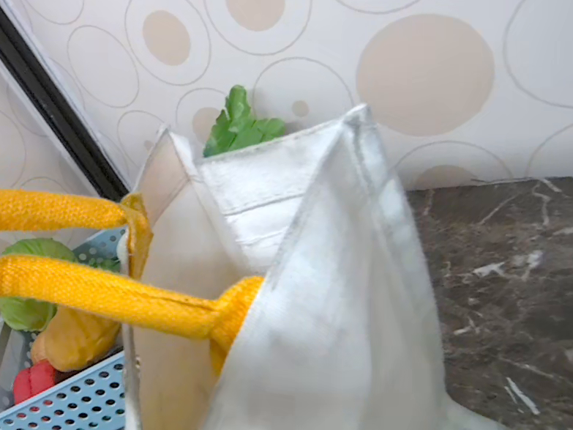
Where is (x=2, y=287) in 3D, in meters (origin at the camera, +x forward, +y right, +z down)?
(0.163, -0.105, 0.025)

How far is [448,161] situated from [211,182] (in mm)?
338

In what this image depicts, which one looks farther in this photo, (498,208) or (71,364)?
(498,208)

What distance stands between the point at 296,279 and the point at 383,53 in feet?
1.103

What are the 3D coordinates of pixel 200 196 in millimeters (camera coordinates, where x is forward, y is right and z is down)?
(219, -39, -8)

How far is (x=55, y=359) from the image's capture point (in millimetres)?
415

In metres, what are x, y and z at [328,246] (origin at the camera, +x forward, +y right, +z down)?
(0.182, 0.013, 0.011)

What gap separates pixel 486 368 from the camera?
361 mm

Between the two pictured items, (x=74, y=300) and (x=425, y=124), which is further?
(x=425, y=124)

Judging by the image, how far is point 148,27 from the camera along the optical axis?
1.696ft

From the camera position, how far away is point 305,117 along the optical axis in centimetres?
52.9

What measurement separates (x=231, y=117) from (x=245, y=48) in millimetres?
65

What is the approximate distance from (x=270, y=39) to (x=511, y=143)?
0.221 metres

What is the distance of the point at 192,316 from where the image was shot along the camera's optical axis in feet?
0.525

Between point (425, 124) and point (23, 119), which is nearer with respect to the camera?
point (425, 124)

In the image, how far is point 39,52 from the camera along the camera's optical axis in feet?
1.944

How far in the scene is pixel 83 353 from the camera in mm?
419

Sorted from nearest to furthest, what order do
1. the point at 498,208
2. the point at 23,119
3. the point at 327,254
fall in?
the point at 327,254 < the point at 498,208 < the point at 23,119

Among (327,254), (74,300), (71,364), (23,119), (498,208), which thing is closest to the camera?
(74,300)

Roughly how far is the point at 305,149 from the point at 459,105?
0.990ft

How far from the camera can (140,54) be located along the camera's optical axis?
54.4 centimetres

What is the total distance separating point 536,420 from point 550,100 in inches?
9.17

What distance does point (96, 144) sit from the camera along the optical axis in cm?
66.9
